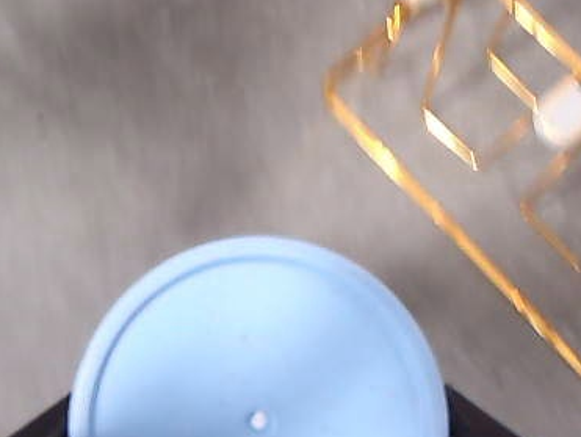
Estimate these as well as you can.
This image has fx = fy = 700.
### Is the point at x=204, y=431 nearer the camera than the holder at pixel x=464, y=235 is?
yes

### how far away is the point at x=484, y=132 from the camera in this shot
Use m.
Estimated at 0.43m.

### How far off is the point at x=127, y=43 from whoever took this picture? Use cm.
I'd estimate 44cm.

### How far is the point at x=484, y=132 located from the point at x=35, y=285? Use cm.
Looks like 28cm.

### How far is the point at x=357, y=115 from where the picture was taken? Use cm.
The camera is 43cm from the point at x=357, y=115.

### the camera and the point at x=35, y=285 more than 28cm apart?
yes

